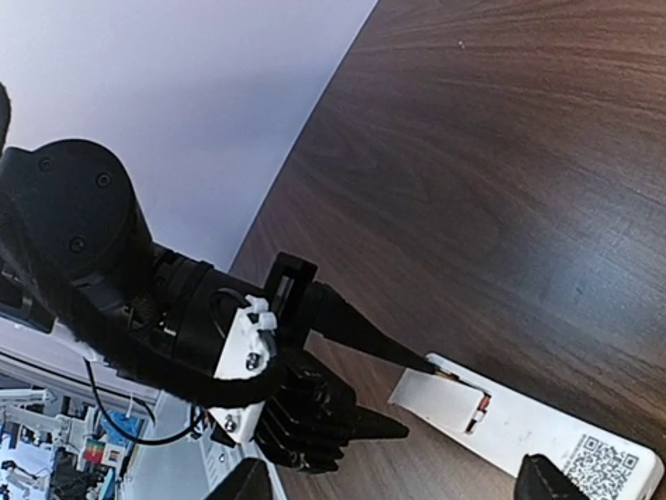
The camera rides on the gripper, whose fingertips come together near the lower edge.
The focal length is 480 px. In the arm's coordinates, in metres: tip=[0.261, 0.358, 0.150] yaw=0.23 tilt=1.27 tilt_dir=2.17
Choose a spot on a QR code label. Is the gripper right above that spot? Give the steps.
QR code label: pixel (599, 469)
Where the gripper would land: (622, 489)
Error right in the picture ≈ -0.008 m
Error up in the picture ≈ 0.010 m
Picture right, in the arm's axes = (cos(yaw), sin(yaw)) = (cos(0.23), sin(0.23)) = (0.974, 0.228)
Picture up, in the arm's axes = (-sin(yaw), cos(yaw)) = (-0.228, 0.974)
Move = error right * picture right + error up * picture up = -0.008 * (0.974, 0.228) + 0.010 * (-0.228, 0.974) = (-0.010, 0.008) m
New position = tip + move = (0.261, 0.358) + (-0.010, 0.008) = (0.251, 0.366) m
Length of the move = sqrt((-0.010)^2 + 0.008^2) = 0.013 m
Lined up (within 0.02 m)? 0.013 < 0.02, so yes
